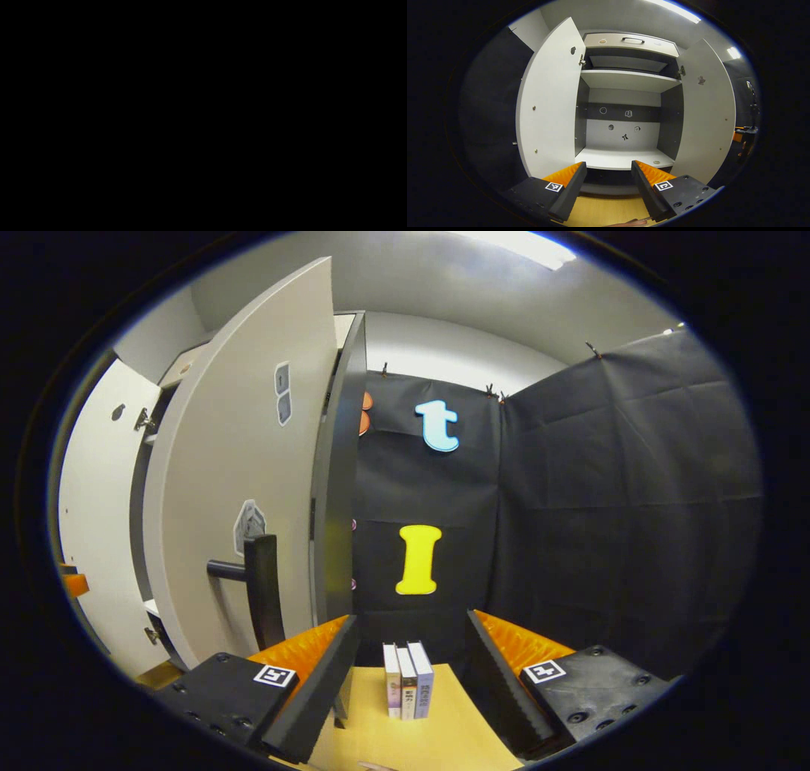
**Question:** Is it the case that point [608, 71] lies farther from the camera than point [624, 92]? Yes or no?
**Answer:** No.

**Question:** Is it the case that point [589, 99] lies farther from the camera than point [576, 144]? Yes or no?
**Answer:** Yes.

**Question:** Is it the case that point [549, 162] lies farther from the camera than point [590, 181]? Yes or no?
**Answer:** No.

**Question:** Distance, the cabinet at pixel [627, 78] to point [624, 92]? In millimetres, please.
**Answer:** Measured point to point, the cabinet at pixel [627, 78] and point [624, 92] are 206 mm apart.

